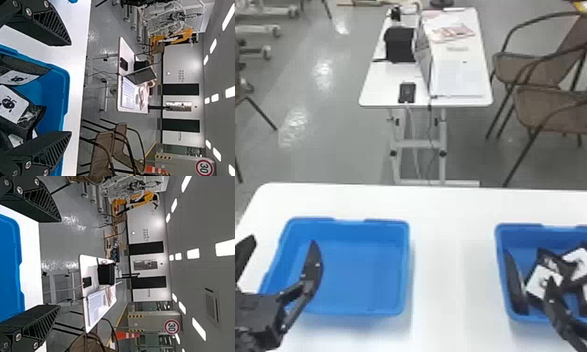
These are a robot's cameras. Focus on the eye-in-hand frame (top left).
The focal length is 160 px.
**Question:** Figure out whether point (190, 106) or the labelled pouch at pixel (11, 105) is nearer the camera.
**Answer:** labelled pouch at pixel (11, 105)

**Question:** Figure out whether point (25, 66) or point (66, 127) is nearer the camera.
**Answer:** point (25, 66)

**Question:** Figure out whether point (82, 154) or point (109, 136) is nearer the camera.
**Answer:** point (109, 136)

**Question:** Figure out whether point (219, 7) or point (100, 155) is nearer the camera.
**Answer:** point (100, 155)

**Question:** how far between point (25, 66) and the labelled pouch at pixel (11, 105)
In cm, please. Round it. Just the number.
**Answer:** 9

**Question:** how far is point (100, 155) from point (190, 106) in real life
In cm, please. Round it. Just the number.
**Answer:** 793

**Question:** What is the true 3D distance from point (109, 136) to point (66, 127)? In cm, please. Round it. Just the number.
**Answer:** 118

